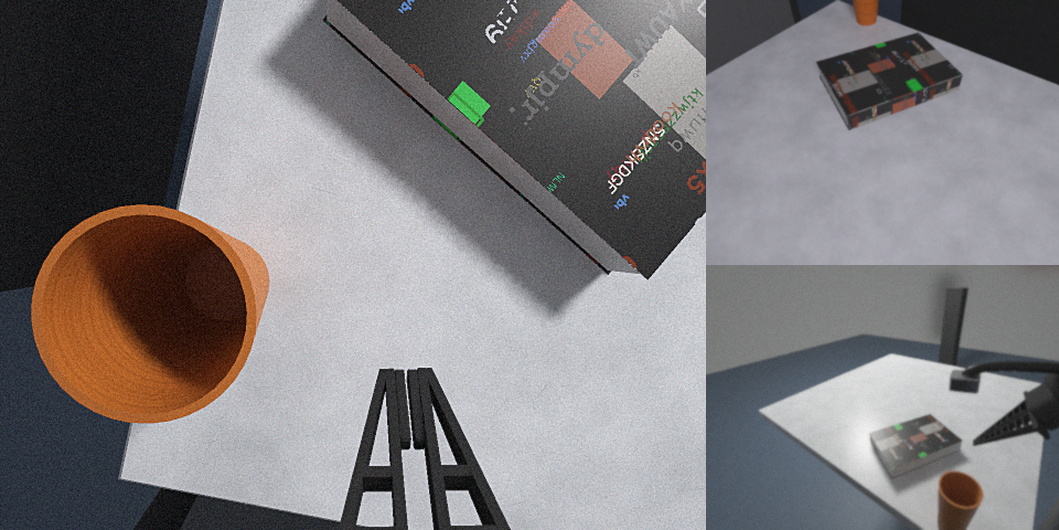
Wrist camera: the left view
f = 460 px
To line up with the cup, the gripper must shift left.
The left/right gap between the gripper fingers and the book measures 8.9 centimetres right.
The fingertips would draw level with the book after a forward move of 15.4 centimetres.
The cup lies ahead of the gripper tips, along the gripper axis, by 7.3 centimetres.
